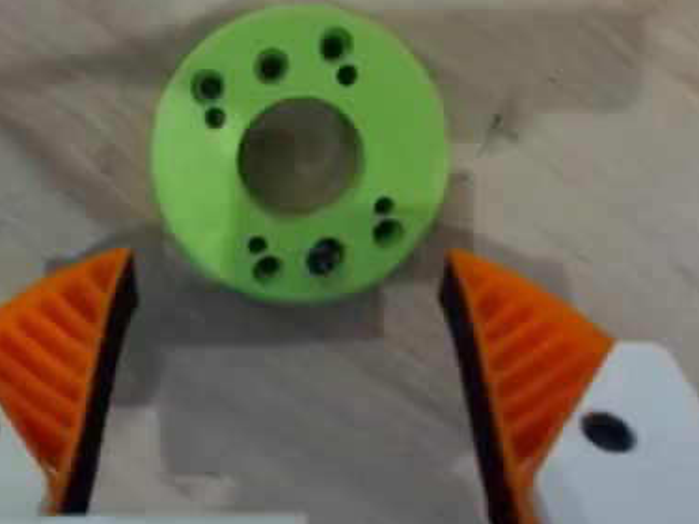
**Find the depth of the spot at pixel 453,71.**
222 millimeters

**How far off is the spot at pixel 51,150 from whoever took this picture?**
207 millimeters

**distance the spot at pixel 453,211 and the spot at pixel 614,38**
74 millimeters

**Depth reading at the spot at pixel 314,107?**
215 millimeters

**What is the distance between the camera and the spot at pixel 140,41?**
204 millimeters

